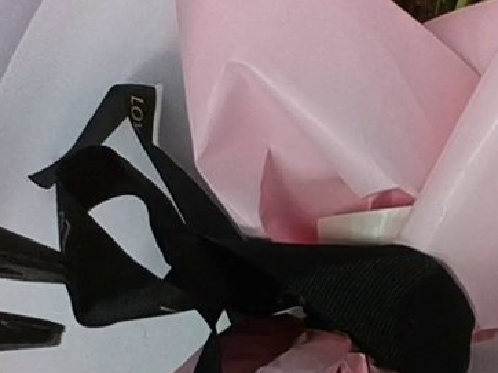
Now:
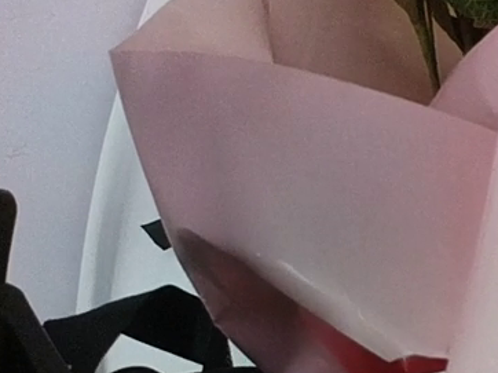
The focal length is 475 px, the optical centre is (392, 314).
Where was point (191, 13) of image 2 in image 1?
out of view
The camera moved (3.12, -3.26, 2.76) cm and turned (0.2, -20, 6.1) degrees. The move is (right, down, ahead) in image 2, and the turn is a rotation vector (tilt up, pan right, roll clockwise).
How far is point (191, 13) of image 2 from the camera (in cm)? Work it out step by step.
Match in image 1: out of view, so can't triangulate
Estimated depth ≈ 8.1 cm
